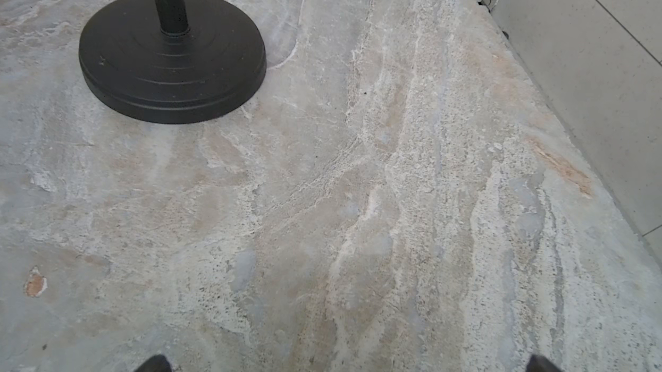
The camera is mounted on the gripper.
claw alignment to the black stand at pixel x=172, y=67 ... Left 10.5 centimeters; up 4.1 centimeters
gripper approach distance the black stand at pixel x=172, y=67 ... 15.8 centimeters
